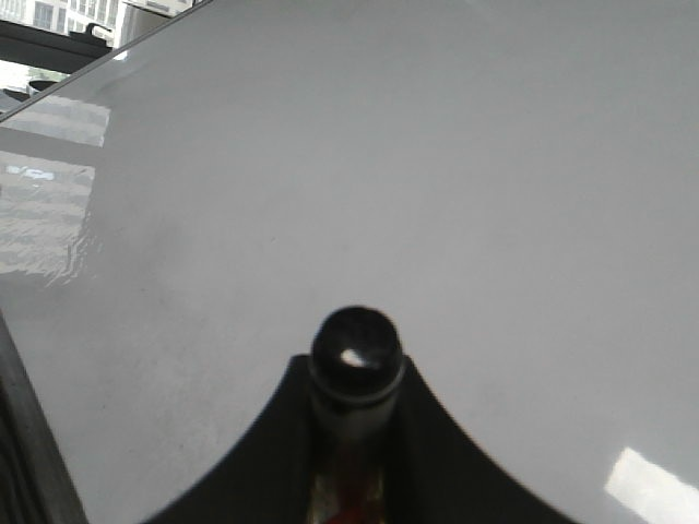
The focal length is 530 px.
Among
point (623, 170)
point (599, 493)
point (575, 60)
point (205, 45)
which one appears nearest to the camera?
point (599, 493)

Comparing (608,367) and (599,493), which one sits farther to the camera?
(608,367)

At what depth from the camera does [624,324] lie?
1.026ft

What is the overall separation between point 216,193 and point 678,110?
1.280ft

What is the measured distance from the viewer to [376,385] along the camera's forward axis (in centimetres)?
8.1

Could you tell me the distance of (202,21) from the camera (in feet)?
2.579

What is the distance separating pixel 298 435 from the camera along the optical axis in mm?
83

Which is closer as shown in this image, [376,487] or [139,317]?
[376,487]

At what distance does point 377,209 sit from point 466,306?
121mm

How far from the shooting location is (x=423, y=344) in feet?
1.119

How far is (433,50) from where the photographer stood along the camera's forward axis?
0.554 meters

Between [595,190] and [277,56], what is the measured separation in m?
0.420

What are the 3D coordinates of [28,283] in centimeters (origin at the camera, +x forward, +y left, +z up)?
(49.5, 29.8, -3.0)

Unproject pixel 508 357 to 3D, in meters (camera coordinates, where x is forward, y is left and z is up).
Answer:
(0.319, -0.092, -0.063)

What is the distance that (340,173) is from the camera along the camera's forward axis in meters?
0.474

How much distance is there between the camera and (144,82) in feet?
2.320

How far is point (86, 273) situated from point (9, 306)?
0.244 ft

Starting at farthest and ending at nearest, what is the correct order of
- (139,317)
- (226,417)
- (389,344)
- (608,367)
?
(139,317), (226,417), (608,367), (389,344)

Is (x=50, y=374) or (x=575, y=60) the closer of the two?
(x=50, y=374)

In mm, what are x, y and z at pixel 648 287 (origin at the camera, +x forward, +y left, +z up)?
(323, -176, -22)

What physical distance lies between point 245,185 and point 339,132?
10.2 cm

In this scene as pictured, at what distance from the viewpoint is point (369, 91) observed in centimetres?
54.1

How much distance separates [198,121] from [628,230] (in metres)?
0.453
